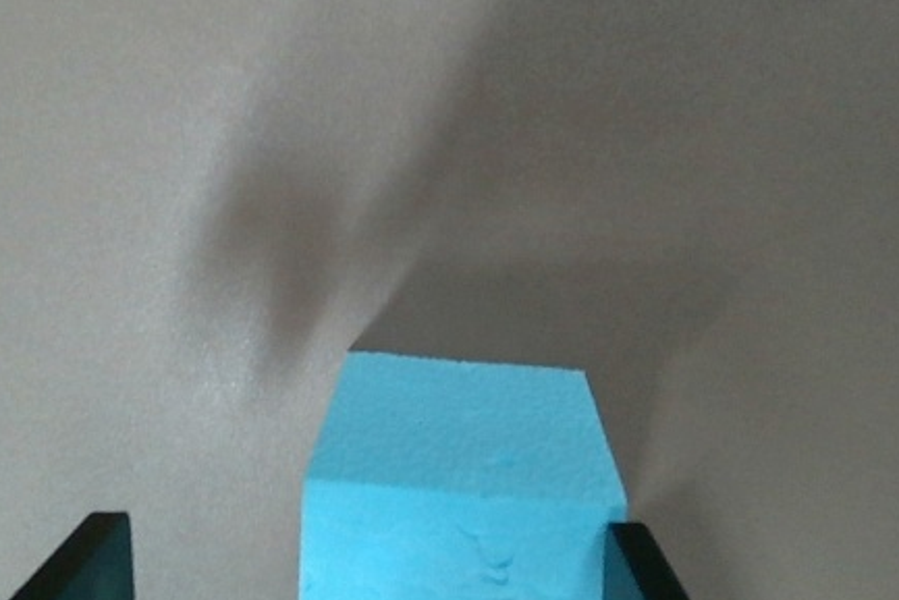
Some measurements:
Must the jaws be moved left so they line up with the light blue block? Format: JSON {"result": false}
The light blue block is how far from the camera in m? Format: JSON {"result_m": 0.141}
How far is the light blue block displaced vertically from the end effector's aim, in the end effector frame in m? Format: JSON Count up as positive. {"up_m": 0.022}
